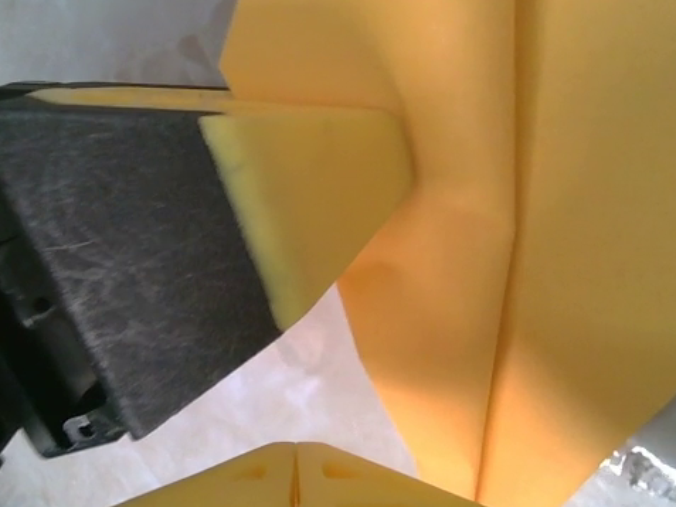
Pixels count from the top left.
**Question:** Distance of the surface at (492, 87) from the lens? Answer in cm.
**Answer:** 10.0 centimeters

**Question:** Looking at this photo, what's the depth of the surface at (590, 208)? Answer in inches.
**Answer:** 3.7 inches

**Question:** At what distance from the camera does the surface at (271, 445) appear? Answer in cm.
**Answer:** 8.6 centimeters

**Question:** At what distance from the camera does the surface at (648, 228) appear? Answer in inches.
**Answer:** 3.5 inches

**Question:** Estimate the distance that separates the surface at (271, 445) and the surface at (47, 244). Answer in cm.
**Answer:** 4.5 centimeters

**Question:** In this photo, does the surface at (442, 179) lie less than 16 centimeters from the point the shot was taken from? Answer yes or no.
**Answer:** yes

